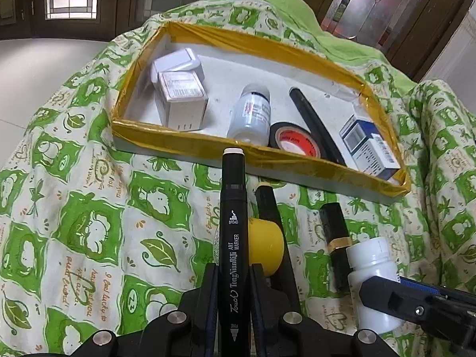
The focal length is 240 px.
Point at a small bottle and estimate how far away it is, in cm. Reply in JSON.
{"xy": [249, 126], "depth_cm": 18.2}
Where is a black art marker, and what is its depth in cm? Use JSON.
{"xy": [234, 304], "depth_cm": 10.6}
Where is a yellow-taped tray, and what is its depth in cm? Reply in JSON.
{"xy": [132, 136], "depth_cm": 16.0}
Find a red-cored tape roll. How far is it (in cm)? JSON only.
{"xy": [289, 137], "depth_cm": 23.3}
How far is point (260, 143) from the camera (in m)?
0.188
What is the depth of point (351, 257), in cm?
14.2
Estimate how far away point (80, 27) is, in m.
1.005
